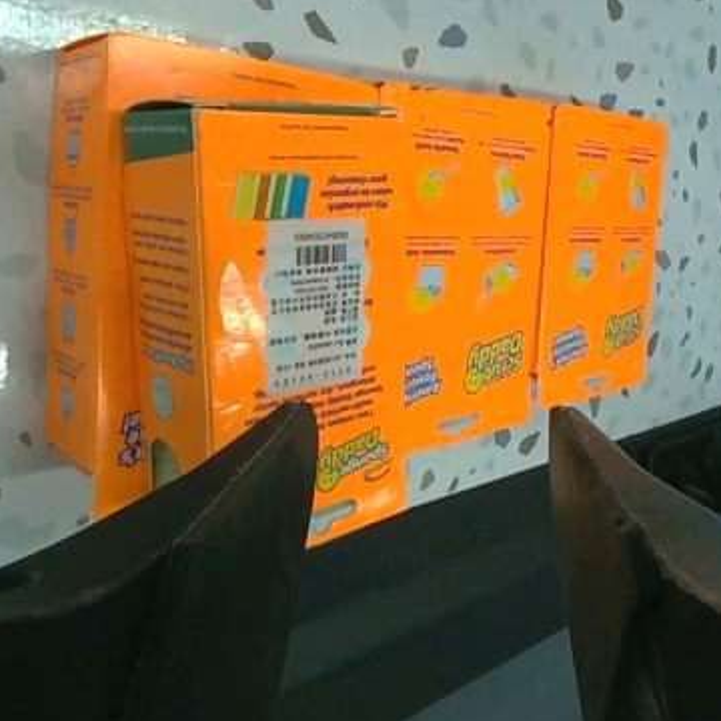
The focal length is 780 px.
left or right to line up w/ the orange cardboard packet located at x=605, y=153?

Right

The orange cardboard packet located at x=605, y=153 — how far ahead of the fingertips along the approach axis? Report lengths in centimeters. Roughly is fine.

24 cm

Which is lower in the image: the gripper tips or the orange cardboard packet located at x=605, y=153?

The gripper tips

